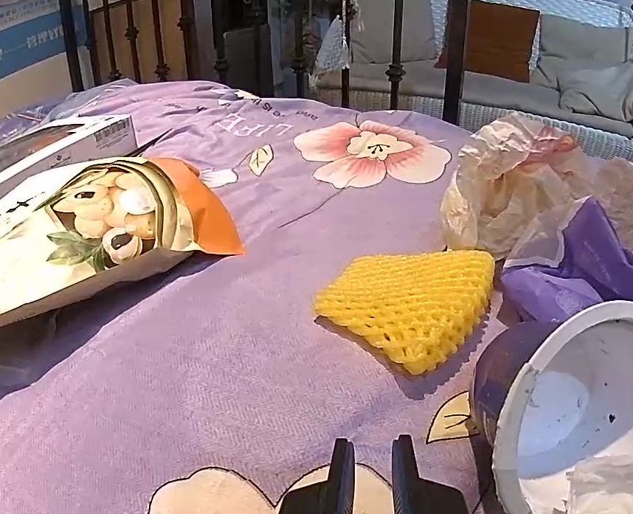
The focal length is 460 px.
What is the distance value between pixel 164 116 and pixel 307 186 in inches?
13.43

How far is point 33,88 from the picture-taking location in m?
1.223

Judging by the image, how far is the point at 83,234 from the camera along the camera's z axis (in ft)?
0.861

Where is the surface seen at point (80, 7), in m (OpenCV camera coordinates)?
(-0.808, -0.872, 1.209)

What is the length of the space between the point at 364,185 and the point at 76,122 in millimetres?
437

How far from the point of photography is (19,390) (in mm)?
216

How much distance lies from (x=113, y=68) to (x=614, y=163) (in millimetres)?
1435

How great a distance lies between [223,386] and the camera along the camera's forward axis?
0.706 feet

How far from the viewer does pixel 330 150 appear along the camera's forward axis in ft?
1.529

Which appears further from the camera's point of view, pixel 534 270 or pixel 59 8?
pixel 59 8

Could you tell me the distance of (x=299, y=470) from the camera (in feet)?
0.568

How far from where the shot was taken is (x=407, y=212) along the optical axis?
0.361m

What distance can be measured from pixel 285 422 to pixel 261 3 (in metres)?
1.779

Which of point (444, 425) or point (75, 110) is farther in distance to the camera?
point (75, 110)

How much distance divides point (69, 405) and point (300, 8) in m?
2.417

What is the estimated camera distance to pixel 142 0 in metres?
1.073

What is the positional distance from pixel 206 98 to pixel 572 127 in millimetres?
1027

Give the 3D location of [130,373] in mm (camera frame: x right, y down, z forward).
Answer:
(-102, 59, 224)

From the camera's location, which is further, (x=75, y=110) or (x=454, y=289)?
(x=75, y=110)

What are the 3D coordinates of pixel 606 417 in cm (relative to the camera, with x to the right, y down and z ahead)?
(13.1, 6.9, 16.5)

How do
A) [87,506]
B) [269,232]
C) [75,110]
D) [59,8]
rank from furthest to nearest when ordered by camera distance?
[59,8] > [75,110] > [269,232] > [87,506]

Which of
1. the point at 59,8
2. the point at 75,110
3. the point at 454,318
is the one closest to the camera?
the point at 454,318

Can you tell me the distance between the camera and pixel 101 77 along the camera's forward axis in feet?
4.321
